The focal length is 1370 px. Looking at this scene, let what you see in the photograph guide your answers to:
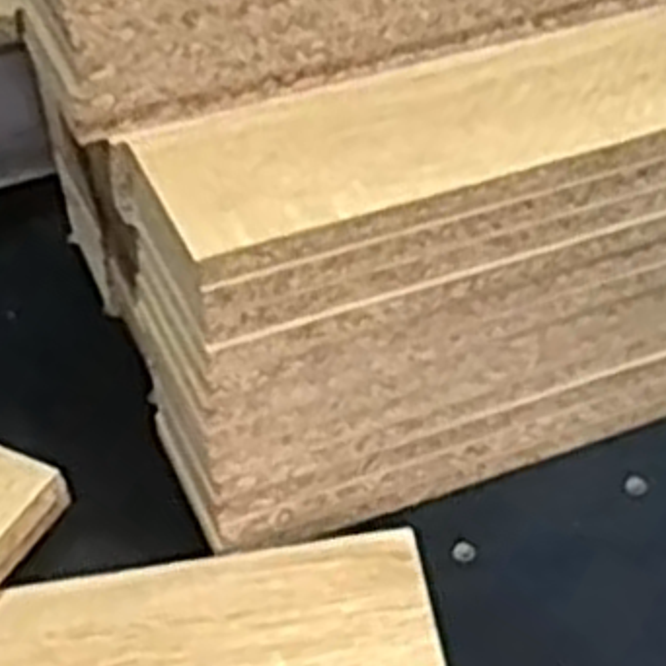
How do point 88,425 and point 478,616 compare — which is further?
point 88,425

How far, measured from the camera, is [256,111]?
55.6 cm

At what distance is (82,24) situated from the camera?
51.7cm

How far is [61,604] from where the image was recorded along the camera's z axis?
1.747ft

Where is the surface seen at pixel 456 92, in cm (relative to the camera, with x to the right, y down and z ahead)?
(5.0, -9.8, 55.8)

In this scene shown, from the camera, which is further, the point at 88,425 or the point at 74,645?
the point at 88,425

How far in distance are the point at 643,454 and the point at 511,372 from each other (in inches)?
3.08

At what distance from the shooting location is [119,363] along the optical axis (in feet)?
2.175

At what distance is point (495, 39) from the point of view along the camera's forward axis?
1.914 ft

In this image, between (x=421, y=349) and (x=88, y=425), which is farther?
(x=88, y=425)

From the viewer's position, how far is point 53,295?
0.712m

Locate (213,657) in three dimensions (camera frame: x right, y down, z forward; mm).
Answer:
(-44, 120, 509)

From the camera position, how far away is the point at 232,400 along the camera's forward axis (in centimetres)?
51.4

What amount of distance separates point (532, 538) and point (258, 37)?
0.756 feet

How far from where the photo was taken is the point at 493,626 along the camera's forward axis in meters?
0.523

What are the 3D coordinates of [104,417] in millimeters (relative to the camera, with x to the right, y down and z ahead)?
(-105, 39, 639)

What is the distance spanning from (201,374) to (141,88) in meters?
0.119

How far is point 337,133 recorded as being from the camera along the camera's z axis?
0.541 metres

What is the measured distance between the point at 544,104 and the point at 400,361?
0.117 metres

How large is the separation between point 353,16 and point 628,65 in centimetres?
11.4

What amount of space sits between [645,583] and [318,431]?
14.2cm
